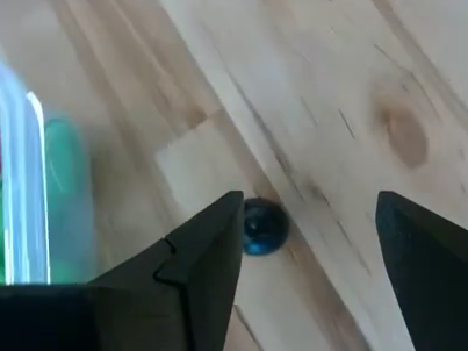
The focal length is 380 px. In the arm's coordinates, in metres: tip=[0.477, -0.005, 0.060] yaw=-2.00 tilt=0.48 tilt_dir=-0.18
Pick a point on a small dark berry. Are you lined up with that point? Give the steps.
Small dark berry: pixel (263, 228)
Going straight down, the gripper lands at: (324, 203)
Gap right in the picture: about -0.027 m
Gap up in the picture: about -0.010 m
Picture right, in the arm's axes = (cos(yaw), sin(yaw)) = (cos(-2.00), sin(-2.00)) = (-0.416, -0.909)
Picture up, in the arm's axes = (-sin(yaw), cos(yaw)) = (0.909, -0.416)
Move = gap right * picture right + gap up * picture up = -0.027 * (-0.416, -0.909) + (-0.010) * (0.909, -0.416) = (0.002, 0.029) m
Goal = tip + move = (0.477, -0.005) + (0.002, 0.029) = (0.479, 0.024) m
Length of the move = sqrt(0.002^2 + 0.029^2) = 0.029 m
Lined up (within 0.02 m)? 0.029 >= 0.02, so no
